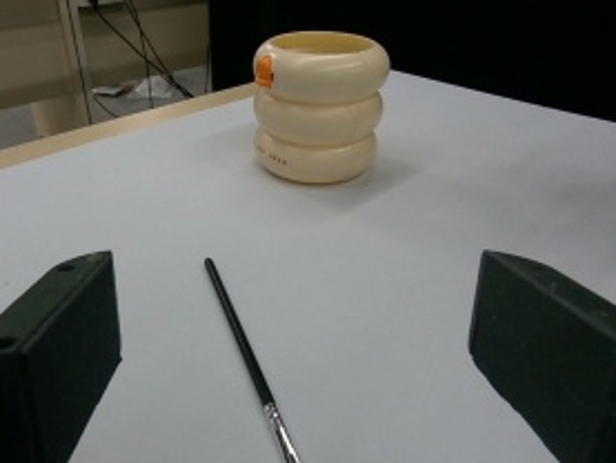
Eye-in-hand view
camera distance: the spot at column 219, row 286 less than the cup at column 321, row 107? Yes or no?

yes

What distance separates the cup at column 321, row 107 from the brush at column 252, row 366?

around 20.1 cm

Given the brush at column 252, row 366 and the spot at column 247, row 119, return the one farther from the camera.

the spot at column 247, row 119

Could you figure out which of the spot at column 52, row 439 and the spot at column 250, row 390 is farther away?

the spot at column 250, row 390

